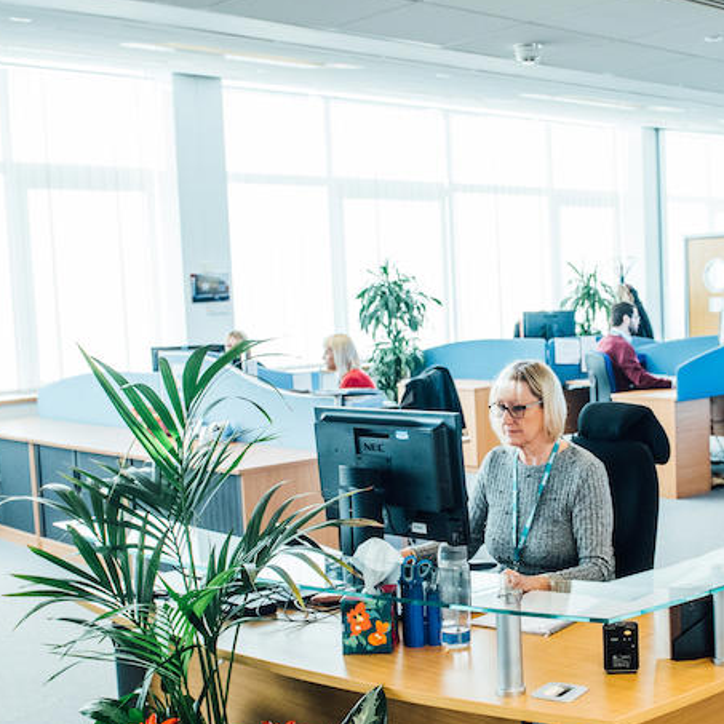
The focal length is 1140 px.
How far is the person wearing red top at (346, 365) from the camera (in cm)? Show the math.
Edge pixels: (331, 335), (360, 389)
Actual size ≈ 35.5 cm
Size in the image = √((360 − 331)² + (389 − 335)²) = 61 px
Distance = focal length × actual size ÷ size in the image = 1140 × 35.5 ÷ 61 = 663.4 cm
